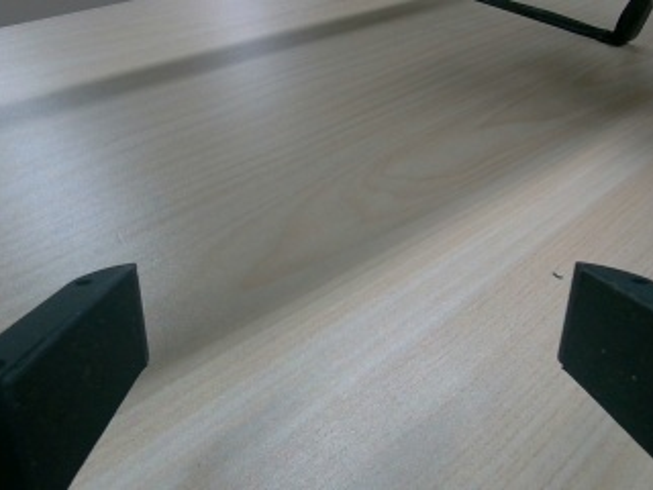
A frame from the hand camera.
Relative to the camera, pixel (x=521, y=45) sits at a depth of 0.370 metres.
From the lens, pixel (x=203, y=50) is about 0.353 metres away.
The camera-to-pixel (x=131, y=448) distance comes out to 0.130 metres.
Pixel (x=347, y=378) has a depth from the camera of 0.148 metres.
